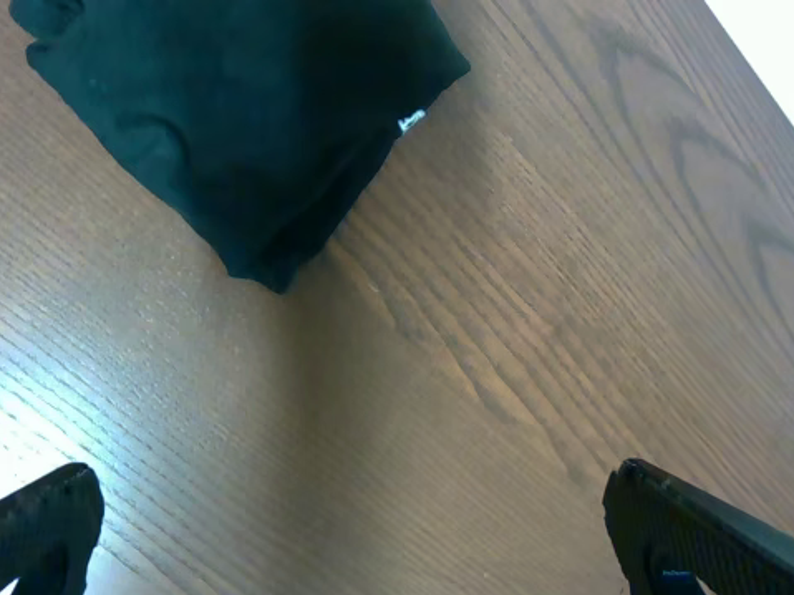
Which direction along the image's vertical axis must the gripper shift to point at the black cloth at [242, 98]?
up
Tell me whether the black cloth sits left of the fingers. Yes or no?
yes
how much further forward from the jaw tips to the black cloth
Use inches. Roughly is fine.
approx. 8 inches
